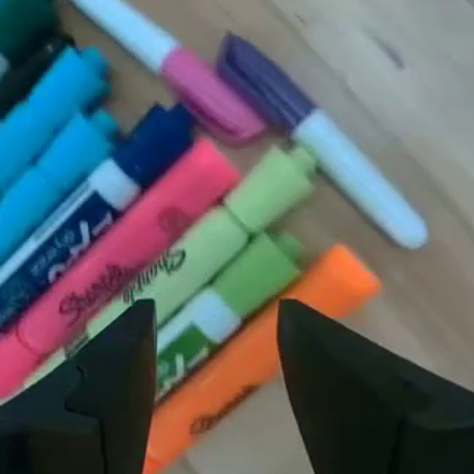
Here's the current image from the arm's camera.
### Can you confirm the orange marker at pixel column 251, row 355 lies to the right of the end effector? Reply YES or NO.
YES

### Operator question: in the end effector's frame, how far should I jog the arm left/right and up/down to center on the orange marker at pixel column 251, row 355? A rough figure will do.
It's 1 cm right and 3 cm down in the gripper's frame.

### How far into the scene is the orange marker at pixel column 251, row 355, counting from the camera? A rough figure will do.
It's roughly 15 cm from the lens.

